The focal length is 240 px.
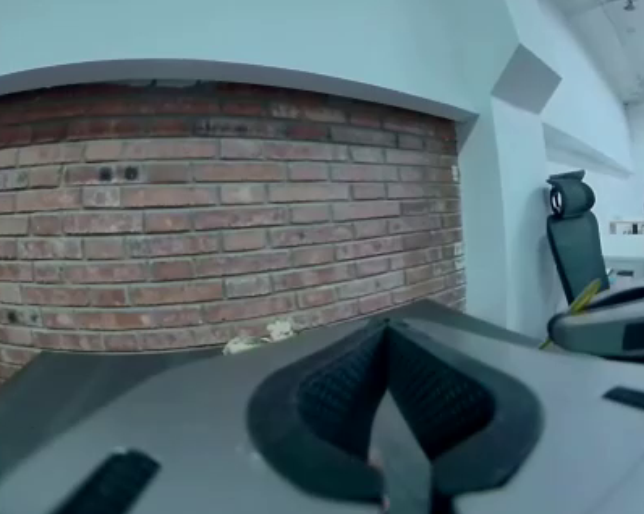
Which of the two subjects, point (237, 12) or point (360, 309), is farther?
point (360, 309)

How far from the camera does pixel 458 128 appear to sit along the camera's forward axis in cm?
75.0

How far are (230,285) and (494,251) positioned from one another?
2.758 feet

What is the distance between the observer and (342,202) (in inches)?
27.26

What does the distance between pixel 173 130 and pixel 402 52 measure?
67.0 cm

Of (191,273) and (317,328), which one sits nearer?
(191,273)

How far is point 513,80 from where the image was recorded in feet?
1.739

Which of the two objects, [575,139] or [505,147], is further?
[575,139]

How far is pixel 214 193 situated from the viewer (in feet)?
1.961

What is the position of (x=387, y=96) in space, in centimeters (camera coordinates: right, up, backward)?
(16.9, 45.8, -57.9)

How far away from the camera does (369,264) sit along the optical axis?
29.29 inches

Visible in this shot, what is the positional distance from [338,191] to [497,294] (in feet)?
2.228

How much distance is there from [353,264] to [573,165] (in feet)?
6.880

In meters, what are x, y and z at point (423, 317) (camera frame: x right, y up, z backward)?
(0.284, -0.187, -0.677)

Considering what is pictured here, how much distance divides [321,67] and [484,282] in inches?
35.53

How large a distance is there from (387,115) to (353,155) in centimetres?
20.0

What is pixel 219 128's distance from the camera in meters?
0.572

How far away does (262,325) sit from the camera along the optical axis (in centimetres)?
67.6

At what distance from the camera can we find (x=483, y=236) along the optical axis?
76.6 centimetres

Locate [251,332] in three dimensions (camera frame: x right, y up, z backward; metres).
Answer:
(-0.187, -0.199, -0.669)

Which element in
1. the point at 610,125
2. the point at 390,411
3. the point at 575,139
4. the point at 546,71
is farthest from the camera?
the point at 610,125

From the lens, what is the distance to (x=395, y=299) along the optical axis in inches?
30.97

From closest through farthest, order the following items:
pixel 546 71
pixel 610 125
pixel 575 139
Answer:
1. pixel 546 71
2. pixel 575 139
3. pixel 610 125
